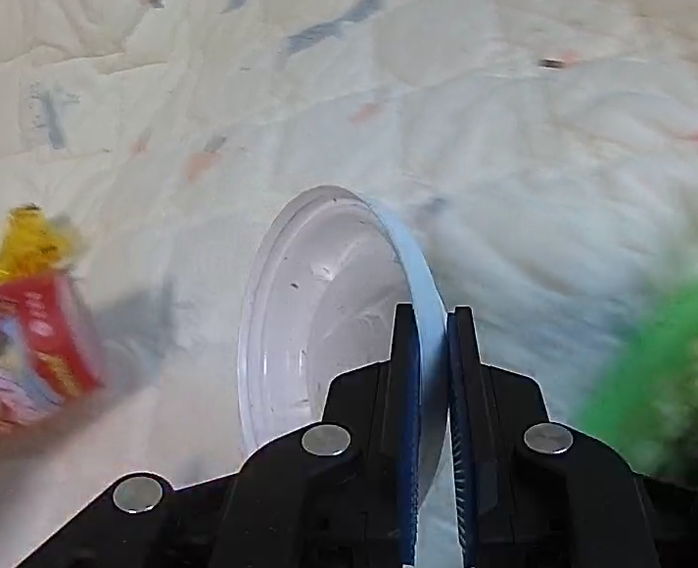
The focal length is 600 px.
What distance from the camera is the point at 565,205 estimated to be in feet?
0.736

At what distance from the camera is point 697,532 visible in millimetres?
65

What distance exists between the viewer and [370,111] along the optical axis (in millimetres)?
312

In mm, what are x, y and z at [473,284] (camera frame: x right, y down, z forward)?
(48, 1, 229)

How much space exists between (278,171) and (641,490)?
0.276m

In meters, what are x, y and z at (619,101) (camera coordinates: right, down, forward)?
(0.118, -0.077, 0.235)

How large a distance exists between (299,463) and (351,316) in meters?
0.080

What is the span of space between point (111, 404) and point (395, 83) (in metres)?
0.229

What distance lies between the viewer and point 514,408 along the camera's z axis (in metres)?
0.094

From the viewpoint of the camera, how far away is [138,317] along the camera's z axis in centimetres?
31.4

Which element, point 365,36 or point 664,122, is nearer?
point 664,122

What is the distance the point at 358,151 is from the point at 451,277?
0.323ft

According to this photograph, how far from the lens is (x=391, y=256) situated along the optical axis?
6.01 inches

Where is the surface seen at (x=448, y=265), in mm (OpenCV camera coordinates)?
(40, -7, 239)

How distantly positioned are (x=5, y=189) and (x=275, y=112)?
10.01 inches

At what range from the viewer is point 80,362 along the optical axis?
0.773ft

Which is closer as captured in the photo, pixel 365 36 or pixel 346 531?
pixel 346 531

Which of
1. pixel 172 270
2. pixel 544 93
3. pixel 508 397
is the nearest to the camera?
pixel 508 397

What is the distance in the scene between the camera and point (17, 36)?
41.9 centimetres

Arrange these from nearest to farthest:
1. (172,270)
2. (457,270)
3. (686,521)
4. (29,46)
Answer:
(686,521) → (457,270) → (172,270) → (29,46)

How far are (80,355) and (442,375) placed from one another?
0.575ft

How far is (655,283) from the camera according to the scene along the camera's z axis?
0.213m

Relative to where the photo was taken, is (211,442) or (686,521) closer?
(686,521)
